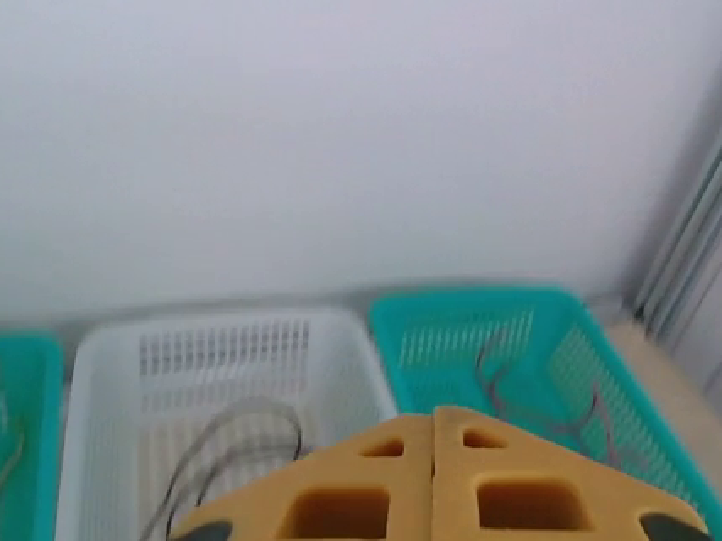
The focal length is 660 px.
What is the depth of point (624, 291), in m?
1.034
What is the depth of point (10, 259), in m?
0.636
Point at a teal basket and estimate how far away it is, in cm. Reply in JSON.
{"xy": [433, 333], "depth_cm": 76.0}
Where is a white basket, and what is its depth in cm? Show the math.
Position in the image: (154, 379)
Edges: (60, 499), (337, 310)
Apparent span = √((337 - 60)² + (499 - 310)²) = 335 px
Actual span ≈ 29.3 cm
Distance from the camera = focal length × actual span / apparent span = 660 × 29.3 / 335 = 57.7 cm
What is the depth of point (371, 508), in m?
0.072
